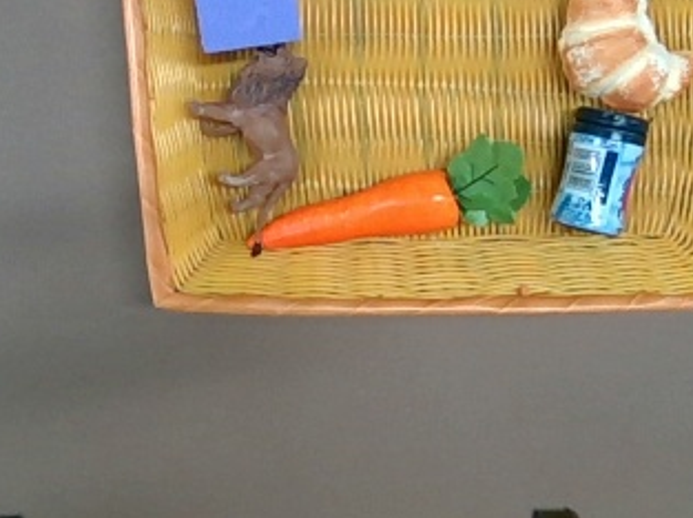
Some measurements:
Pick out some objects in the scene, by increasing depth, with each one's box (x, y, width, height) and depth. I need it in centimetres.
1. blue jar: [551, 106, 98, 131], 53.9 cm
2. orange carrot: [248, 135, 283, 120], 54.5 cm
3. brown animal figurine: [188, 44, 120, 211], 54.7 cm

